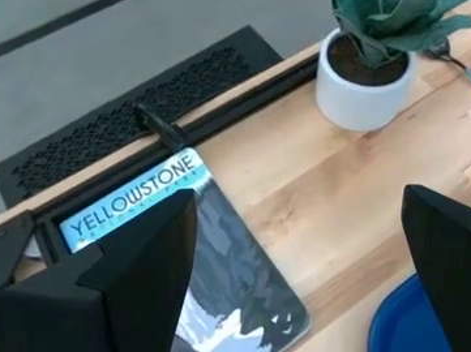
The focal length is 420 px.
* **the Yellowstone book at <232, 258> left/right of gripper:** left
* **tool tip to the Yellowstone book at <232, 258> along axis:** 23 cm
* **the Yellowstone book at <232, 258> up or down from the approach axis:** down
